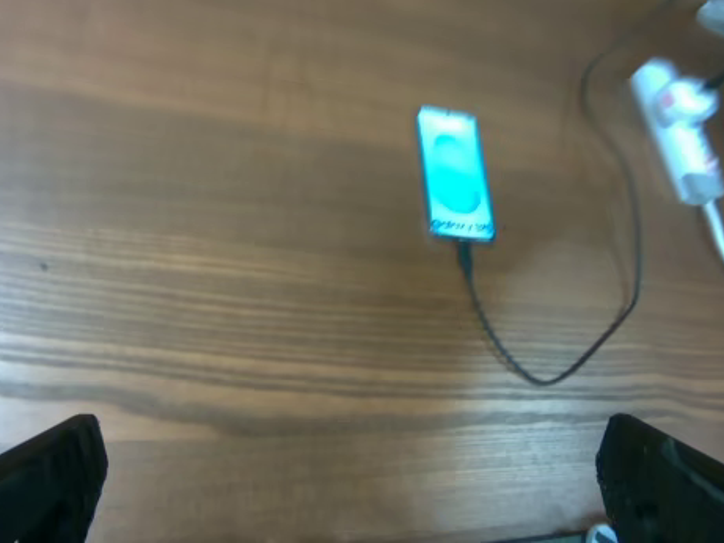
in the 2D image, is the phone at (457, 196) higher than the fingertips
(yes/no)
Yes.
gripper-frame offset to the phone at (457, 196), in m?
Right 0.100 meters, down 0.092 meters, forward 0.411 meters.
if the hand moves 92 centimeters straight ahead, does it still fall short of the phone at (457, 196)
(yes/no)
No.
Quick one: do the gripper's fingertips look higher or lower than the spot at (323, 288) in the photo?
Lower.
